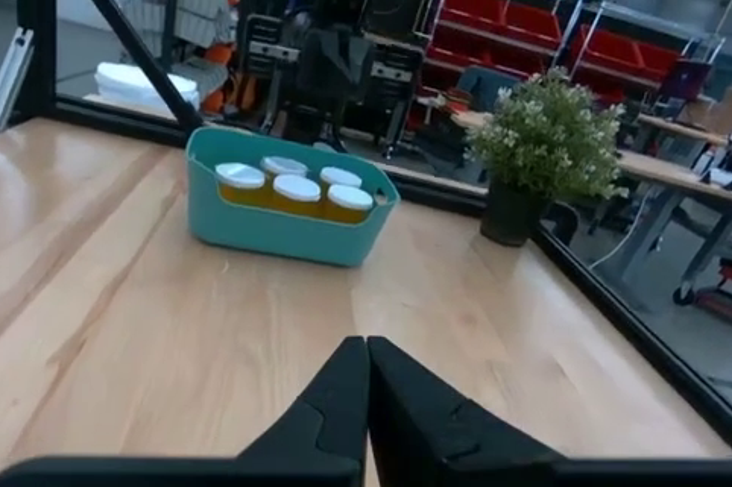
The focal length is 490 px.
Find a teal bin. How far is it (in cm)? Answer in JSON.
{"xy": [233, 225], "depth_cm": 44.5}
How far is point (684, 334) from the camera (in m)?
2.62
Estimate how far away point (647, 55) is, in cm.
390.8
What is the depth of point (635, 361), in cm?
46.9
